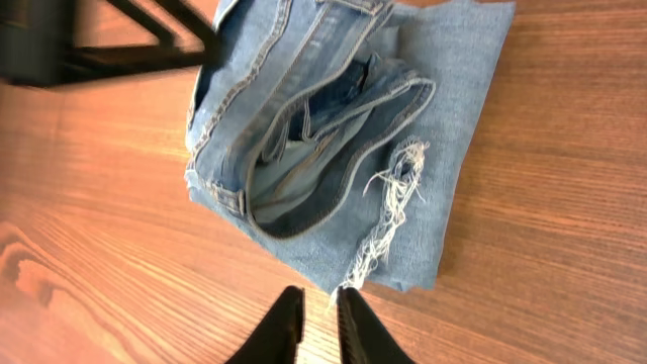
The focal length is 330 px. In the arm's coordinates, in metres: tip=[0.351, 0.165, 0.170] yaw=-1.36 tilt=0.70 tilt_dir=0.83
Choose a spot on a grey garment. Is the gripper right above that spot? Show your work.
Grey garment: at (446, 38)
Going straight down, the gripper lands at: (416, 253)
Error right in the picture ≈ 0.028 m
Error up in the picture ≈ 0.148 m
Picture right, in the arm's axes = (cos(yaw), sin(yaw)) = (cos(-1.36), sin(-1.36)) = (0.209, -0.978)
Picture up, in the arm's axes = (-sin(yaw), cos(yaw)) = (0.978, 0.209)
Move = error right * picture right + error up * picture up = 0.028 * (0.209, -0.978) + 0.148 * (0.978, 0.209) = (0.151, 0.004) m
New position = tip + move = (0.351, 0.165) + (0.151, 0.004) = (0.502, 0.169) m
Distance to move = sqrt(0.151^2 + 0.004^2) = 0.151 m
Lined up (within 0.02 m)? 0.151 >= 0.02, so no
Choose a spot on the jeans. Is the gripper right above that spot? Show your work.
Jeans: at (338, 102)
Going straight down, the gripper lands at: (416, 253)
Error right in the picture ≈ -0.045 m
Error up in the picture ≈ 0.107 m
Picture right, in the arm's axes = (cos(yaw), sin(yaw)) = (cos(-1.36), sin(-1.36)) = (0.209, -0.978)
Picture up, in the arm's axes = (-sin(yaw), cos(yaw)) = (0.978, 0.209)
Move = error right * picture right + error up * picture up = -0.045 * (0.209, -0.978) + 0.107 * (0.978, 0.209) = (0.095, 0.066) m
New position = tip + move = (0.351, 0.165) + (0.095, 0.066) = (0.446, 0.231) m
Distance to move = sqrt(0.095^2 + 0.066^2) = 0.116 m
Lined up (within 0.02 m)? 0.116 >= 0.02, so no
